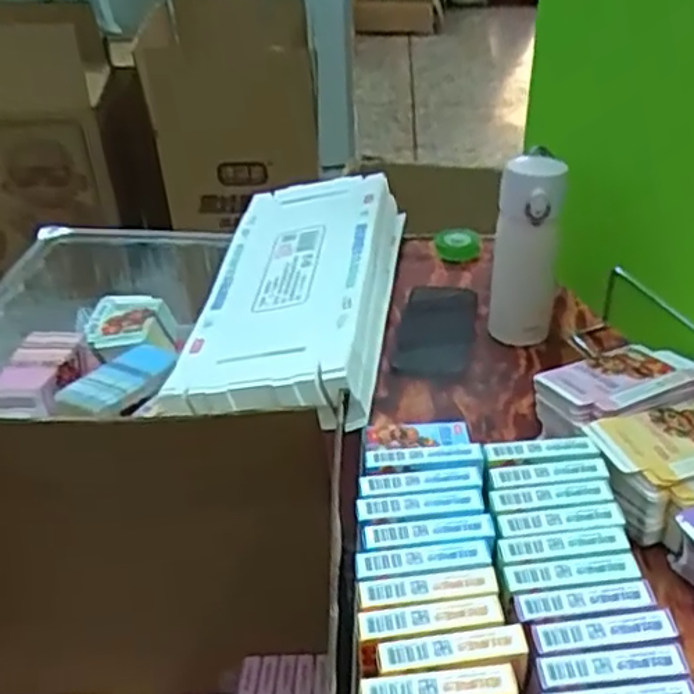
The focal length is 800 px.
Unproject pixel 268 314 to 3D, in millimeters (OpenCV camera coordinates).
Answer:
(-81, -33, 868)

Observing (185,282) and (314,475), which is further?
(185,282)

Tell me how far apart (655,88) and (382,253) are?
14.08 inches

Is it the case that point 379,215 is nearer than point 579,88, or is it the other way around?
point 579,88

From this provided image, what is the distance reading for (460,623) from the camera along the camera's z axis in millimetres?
485

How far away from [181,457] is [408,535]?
30.5 centimetres

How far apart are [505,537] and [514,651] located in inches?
3.59

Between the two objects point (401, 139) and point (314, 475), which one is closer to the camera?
point (314, 475)

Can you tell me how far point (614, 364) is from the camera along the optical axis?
704 mm

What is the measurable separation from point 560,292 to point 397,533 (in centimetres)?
45.3

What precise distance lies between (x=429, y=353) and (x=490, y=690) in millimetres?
433

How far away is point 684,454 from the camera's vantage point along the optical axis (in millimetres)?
605

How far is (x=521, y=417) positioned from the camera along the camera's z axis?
74.7 cm

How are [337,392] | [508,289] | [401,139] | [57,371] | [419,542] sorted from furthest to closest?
[401,139], [57,371], [508,289], [337,392], [419,542]

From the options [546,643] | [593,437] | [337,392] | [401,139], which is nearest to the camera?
[546,643]

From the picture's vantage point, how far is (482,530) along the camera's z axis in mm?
547

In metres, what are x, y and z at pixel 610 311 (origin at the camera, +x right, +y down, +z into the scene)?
(0.285, -0.039, 0.848)

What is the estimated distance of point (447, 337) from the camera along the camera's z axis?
0.855m

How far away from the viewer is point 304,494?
820mm

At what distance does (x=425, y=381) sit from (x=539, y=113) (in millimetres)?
336

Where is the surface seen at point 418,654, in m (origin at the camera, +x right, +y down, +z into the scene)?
(0.043, 0.186, 0.468)

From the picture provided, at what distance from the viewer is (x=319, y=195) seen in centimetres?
105.3

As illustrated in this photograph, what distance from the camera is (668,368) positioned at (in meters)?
0.690
